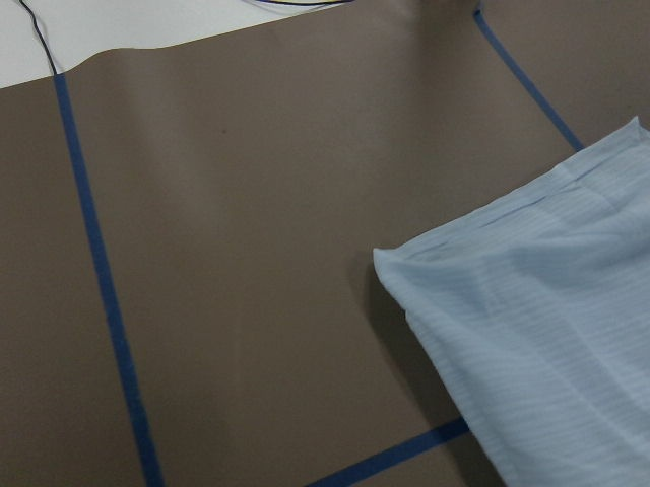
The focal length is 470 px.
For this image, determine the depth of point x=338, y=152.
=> Approximately 39.5cm.
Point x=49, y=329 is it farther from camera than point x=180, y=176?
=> No.
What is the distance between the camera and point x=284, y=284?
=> Approximately 34.1cm.
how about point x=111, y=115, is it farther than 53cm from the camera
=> No.
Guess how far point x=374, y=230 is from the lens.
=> Approximately 36.2cm.
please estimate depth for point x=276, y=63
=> Approximately 44.0cm.
